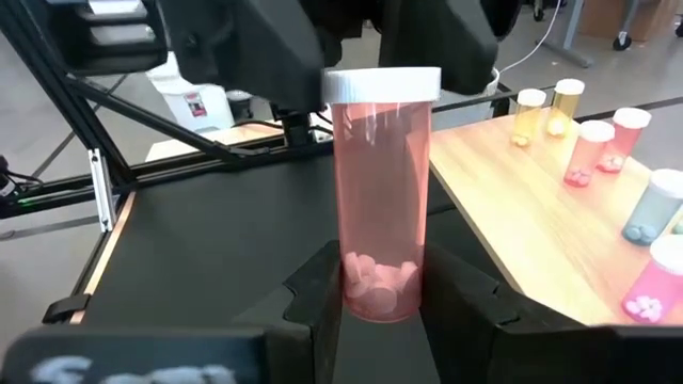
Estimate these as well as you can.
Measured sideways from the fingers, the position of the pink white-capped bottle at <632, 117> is 10.2 inches right.
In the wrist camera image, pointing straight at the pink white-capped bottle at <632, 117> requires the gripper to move up.
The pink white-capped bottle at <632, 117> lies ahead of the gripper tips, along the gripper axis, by 9.0 inches.
